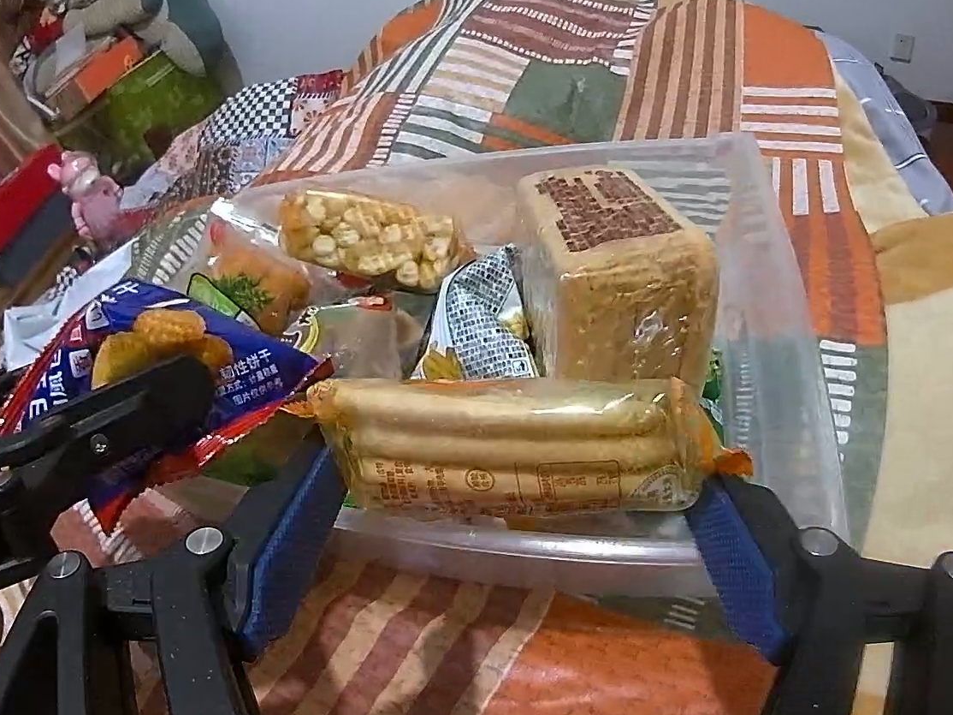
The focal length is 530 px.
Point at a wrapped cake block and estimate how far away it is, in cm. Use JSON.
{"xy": [624, 284], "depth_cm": 11.0}
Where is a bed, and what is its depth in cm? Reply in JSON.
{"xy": [607, 704], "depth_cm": 12.5}
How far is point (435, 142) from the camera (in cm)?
47.1
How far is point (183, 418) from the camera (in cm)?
11.4
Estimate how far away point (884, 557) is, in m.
0.133
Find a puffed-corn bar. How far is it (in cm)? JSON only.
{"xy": [372, 241], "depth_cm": 20.2}
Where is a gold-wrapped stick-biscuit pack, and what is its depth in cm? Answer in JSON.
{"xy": [513, 447], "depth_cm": 10.0}
